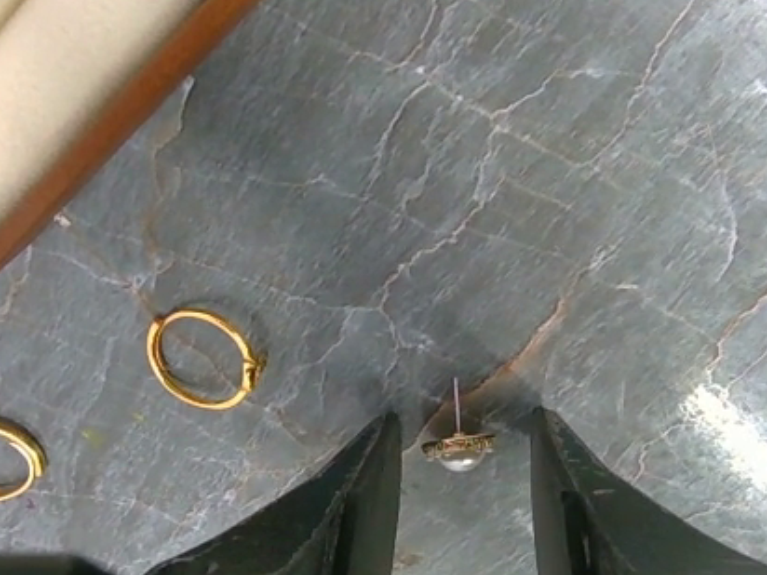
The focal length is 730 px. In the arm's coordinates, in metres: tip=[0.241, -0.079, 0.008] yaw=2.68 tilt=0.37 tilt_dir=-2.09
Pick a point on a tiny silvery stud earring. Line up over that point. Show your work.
Tiny silvery stud earring: at (457, 453)
Going straight down, the gripper lands at: (463, 427)
Gap right in the image: about -0.001 m
Gap up in the image: about -0.004 m
Image right, in the arm's axes = (cos(yaw), sin(yaw)) = (cos(2.68), sin(2.68)) = (-0.895, 0.445)
Image up, in the arm's axes = (-sin(yaw), cos(yaw)) = (-0.445, -0.895)
Move = gap right * image right + gap up * image up = -0.001 * (-0.895, 0.445) + (-0.004) * (-0.445, -0.895) = (0.003, 0.003) m
Target = tip + move = (0.241, -0.079) + (0.003, 0.003) = (0.244, -0.076) m
Length of the move = sqrt(0.003^2 + 0.003^2) = 0.004 m
Already lined up (within 0.02 m)? 0.004 < 0.02, so yes
